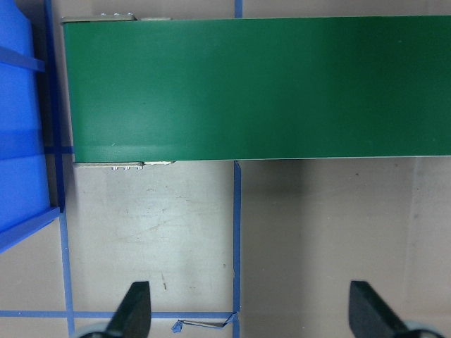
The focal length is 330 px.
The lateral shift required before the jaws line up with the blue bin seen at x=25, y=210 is 252 mm left.
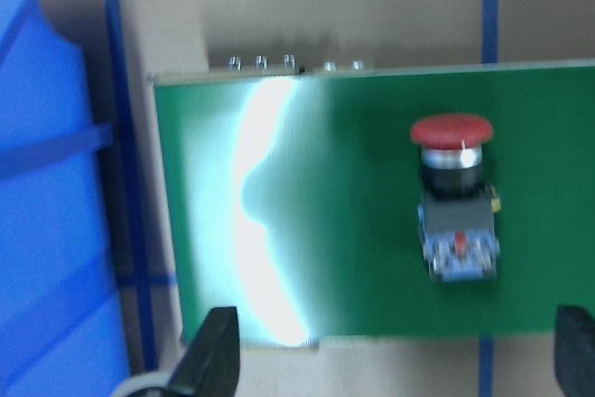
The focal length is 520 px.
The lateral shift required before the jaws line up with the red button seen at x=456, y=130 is 35 mm right.
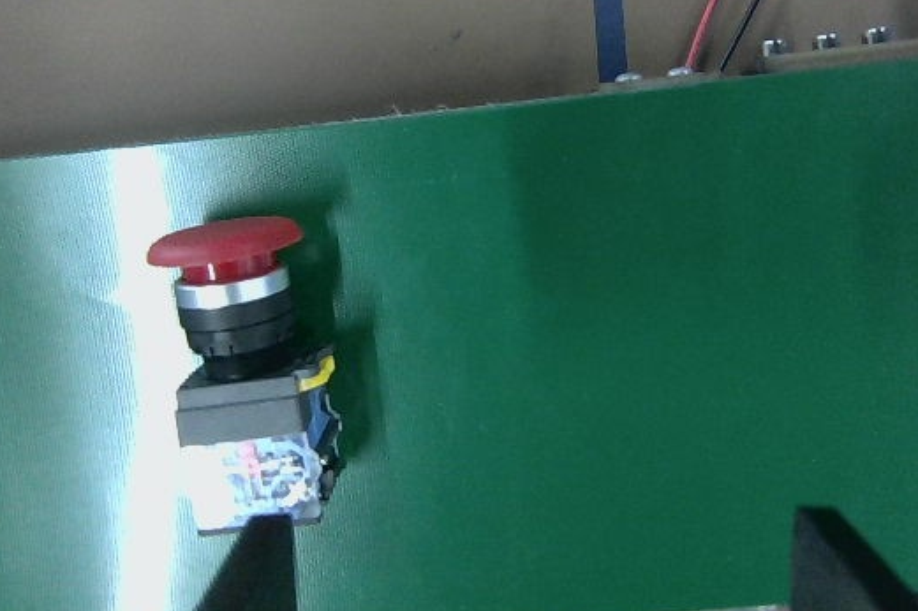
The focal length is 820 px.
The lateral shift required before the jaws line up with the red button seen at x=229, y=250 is 76 mm left.
